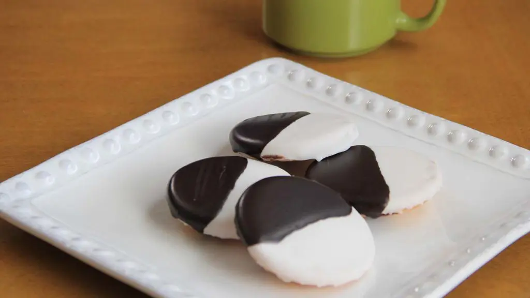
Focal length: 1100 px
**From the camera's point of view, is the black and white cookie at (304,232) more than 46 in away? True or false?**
False.

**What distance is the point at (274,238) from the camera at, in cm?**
53.7

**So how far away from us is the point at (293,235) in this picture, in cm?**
54.0

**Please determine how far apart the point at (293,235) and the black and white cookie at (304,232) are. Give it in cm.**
0.6

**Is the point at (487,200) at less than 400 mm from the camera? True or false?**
False.

